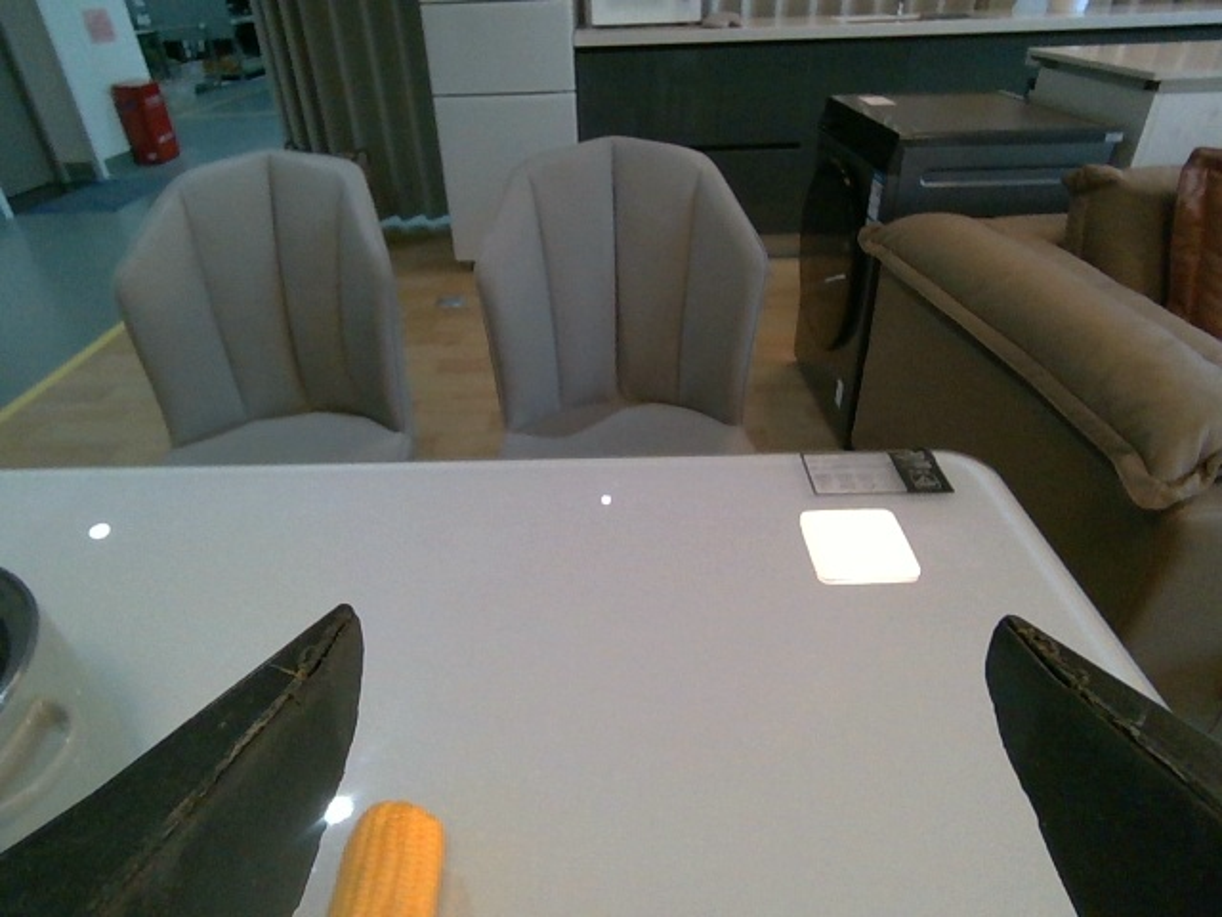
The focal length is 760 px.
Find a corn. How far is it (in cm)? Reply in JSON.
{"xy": [396, 845], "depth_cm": 38.4}
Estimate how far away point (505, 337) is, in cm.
115.9
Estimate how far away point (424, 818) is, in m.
0.41
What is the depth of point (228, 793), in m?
0.07
